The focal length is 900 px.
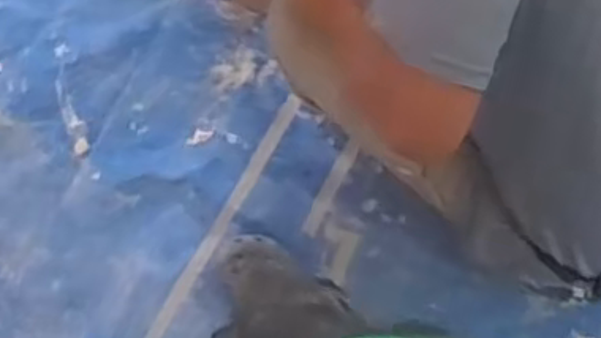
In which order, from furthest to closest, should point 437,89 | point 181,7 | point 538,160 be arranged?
point 181,7
point 538,160
point 437,89

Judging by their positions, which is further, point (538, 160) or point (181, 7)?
point (181, 7)

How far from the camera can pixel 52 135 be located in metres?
1.60

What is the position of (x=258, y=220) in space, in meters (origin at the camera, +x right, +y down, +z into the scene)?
(-0.074, 0.089, 1.560)

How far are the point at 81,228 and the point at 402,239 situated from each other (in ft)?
1.82

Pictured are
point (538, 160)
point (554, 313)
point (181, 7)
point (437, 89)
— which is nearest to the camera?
point (437, 89)

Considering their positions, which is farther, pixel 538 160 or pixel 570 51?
pixel 538 160

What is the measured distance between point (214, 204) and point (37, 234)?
1.053ft

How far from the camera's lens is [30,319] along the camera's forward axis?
5.060 ft

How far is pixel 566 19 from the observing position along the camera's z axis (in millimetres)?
829

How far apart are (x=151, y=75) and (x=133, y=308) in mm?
423

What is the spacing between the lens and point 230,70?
1.61 meters

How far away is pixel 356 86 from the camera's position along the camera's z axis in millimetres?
925

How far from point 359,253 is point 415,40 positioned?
78.3cm

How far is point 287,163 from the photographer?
62.39 inches

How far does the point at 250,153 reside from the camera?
1.59 metres

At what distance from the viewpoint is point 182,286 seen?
1535 mm

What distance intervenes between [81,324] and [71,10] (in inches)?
23.05

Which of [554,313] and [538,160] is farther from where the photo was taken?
[554,313]

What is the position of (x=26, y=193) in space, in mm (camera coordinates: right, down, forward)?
(-494, 44, 1574)

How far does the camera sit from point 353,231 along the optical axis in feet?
5.17

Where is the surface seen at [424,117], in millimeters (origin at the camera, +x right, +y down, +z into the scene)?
(113, -47, 852)

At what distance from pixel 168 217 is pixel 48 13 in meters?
0.45
